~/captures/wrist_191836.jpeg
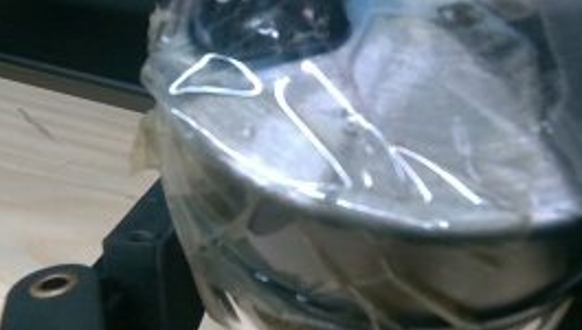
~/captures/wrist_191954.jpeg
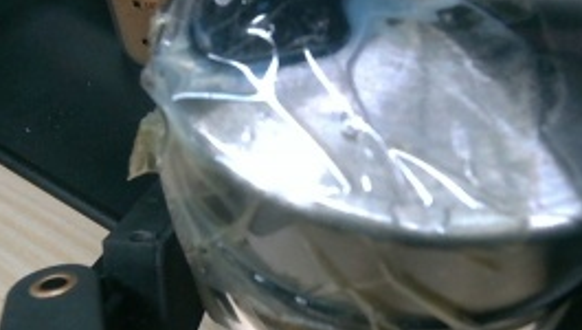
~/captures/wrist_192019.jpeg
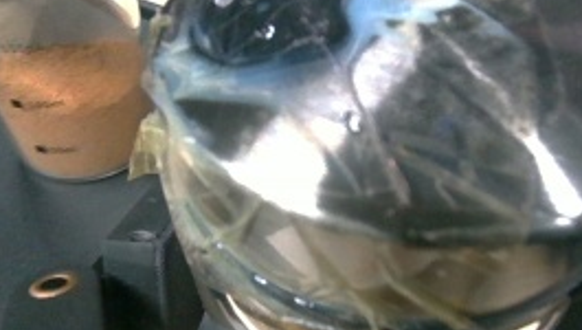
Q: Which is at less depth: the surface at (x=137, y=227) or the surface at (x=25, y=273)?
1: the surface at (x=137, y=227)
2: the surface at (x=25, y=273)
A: 1
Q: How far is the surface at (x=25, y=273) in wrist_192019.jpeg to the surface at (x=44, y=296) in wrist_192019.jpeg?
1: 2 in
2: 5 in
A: 2
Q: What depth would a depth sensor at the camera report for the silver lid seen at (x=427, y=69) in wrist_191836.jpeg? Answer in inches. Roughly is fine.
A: 2 in.
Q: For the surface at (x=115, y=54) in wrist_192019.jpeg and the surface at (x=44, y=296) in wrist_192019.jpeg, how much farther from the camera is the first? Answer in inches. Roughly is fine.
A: 4 in.
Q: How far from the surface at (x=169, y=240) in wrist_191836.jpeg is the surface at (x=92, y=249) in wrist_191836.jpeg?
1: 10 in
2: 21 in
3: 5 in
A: 3
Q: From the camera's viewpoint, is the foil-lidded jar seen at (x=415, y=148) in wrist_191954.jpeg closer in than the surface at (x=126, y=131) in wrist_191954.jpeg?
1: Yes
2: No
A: 1
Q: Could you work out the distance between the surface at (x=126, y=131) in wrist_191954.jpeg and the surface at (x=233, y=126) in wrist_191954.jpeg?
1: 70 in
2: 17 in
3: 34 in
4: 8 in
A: 4
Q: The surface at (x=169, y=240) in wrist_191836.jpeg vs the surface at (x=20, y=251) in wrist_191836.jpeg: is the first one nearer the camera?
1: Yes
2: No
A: 1
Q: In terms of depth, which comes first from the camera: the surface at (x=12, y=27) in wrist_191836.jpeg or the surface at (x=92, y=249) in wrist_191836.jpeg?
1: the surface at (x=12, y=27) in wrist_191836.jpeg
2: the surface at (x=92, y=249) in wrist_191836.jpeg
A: 2
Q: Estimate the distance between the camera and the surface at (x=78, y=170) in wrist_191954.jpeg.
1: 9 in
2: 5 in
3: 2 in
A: 1
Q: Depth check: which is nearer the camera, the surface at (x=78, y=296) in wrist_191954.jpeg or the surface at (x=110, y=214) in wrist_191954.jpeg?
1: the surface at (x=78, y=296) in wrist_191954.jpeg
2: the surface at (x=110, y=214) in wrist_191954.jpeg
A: 1
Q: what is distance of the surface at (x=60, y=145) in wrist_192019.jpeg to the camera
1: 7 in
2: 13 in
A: 1
